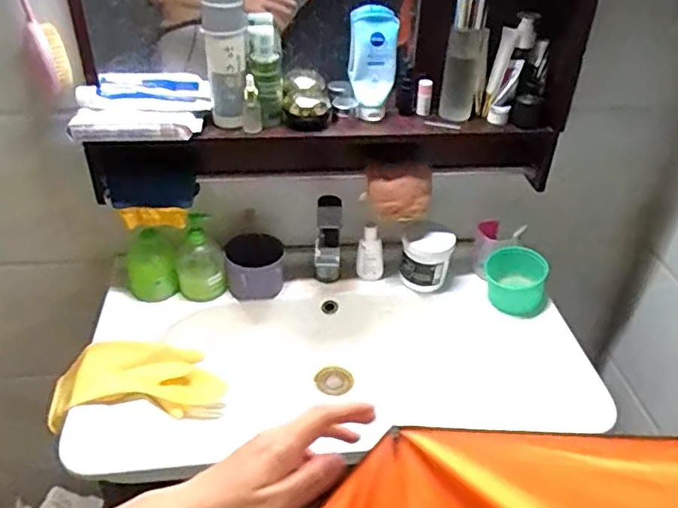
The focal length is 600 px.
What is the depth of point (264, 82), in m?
0.949
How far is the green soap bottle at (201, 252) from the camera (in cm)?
106.5
